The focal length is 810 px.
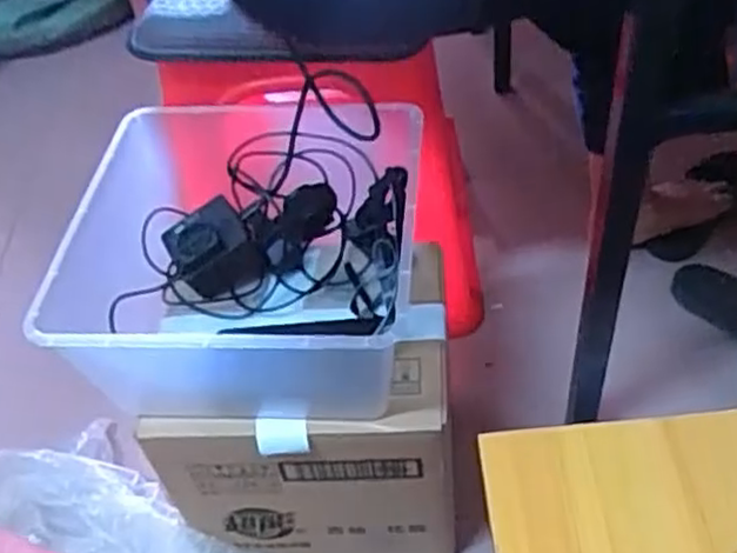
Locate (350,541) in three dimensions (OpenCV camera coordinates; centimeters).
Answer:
(-1.9, 28.5, 87.1)

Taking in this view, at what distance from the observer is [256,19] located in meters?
0.86

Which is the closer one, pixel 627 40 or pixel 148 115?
pixel 627 40

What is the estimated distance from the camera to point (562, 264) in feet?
3.93

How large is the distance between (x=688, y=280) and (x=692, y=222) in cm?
8.5

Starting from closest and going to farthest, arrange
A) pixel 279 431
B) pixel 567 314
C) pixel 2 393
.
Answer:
pixel 279 431, pixel 567 314, pixel 2 393

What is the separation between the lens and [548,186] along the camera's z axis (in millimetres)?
1280

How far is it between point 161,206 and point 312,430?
0.29 metres

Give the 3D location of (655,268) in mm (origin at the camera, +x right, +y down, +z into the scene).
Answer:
(433, -12, 1198)

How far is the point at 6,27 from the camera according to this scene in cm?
182.5

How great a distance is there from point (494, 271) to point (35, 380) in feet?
2.82

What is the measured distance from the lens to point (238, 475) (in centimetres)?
78.5

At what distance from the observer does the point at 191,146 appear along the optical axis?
2.736 ft

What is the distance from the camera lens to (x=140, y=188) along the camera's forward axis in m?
0.83

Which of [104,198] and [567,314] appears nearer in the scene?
[104,198]

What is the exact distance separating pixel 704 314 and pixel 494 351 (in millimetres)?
315

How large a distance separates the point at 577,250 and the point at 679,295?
0.539 ft

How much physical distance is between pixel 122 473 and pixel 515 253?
0.66 meters

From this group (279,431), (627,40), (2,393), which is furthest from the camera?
(2,393)

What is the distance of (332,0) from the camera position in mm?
784

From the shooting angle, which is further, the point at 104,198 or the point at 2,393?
the point at 2,393

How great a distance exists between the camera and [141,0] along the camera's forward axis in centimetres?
168.8

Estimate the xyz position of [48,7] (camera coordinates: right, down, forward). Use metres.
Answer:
(-0.687, -0.579, 1.779)
